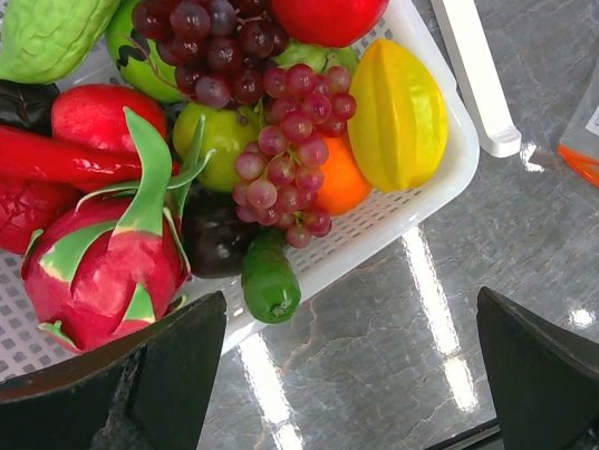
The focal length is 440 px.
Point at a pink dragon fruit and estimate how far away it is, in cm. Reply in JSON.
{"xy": [104, 273], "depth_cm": 25.7}
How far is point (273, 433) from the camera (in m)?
0.384
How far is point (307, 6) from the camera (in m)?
0.237
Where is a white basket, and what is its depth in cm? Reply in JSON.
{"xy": [21, 350], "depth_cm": 28.2}
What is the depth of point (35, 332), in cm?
29.7
